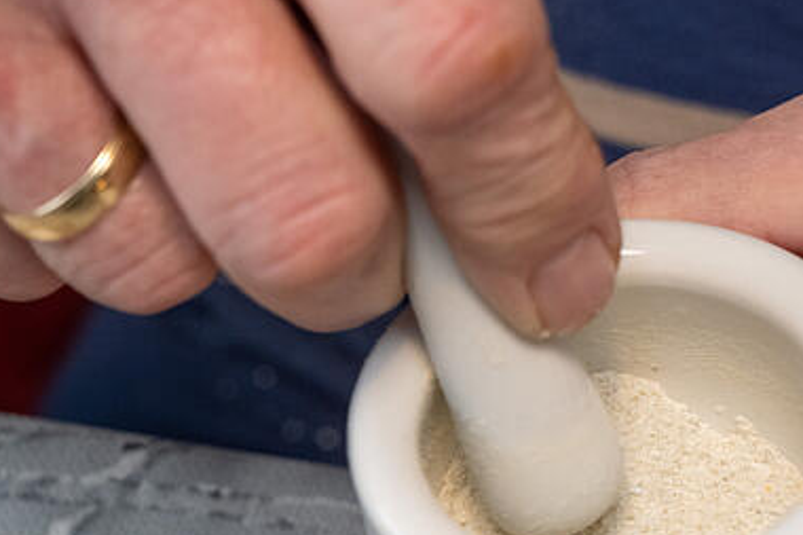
The estimated distance from the surface at (313, 502) to the gold wedding ring near (83, 193) is 103 mm.
The camera is separated from the gold wedding ring near (83, 193) by 287 mm.
Of the surface at (508, 91) and the surface at (41, 445), the one sitting further away is the surface at (41, 445).
In this image, the depth of the surface at (313, 502) is roughly 378 mm.
Straight-line distance, the surface at (41, 445) to the surface at (508, 91): 162 mm.
The surface at (687, 472) sits 325 mm from the camera.
